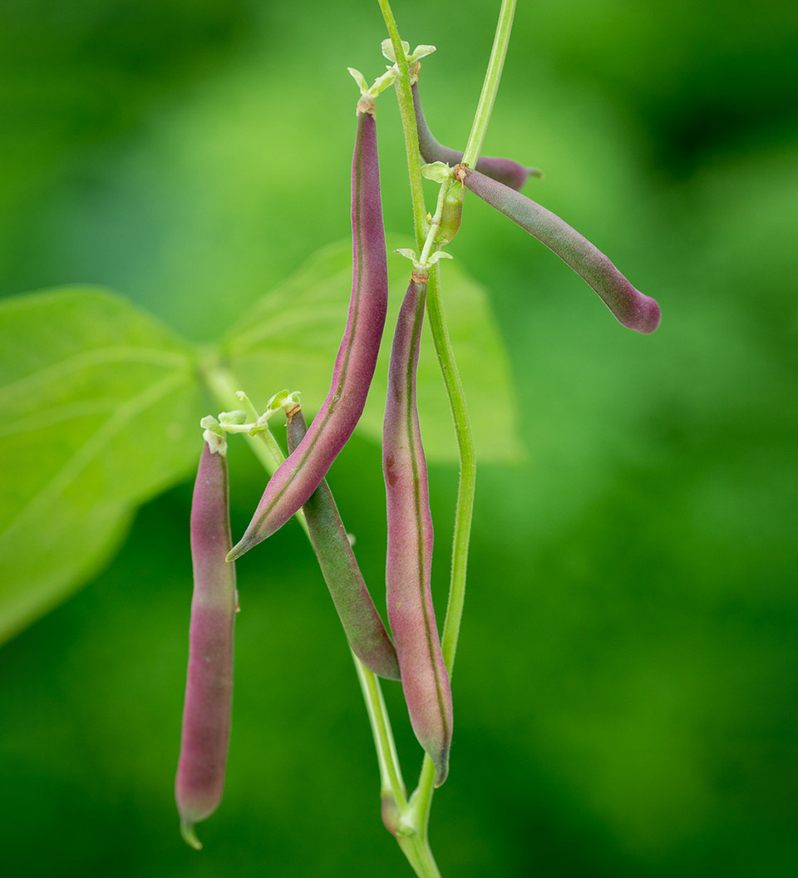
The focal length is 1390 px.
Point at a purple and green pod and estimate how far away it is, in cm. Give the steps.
Position in the image: (415, 544)
Endpoints: (415, 273), (435, 782)
Size in the image = √((435 - 415)² + (782 - 273)²) = 509 px
True size ≈ 9.0 cm
Depth = focal length · true size / size in the image = 1390 · 9.0 / 509 = 24.6 cm
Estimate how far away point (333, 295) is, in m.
0.335
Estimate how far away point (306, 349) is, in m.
0.352
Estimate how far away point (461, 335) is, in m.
0.358
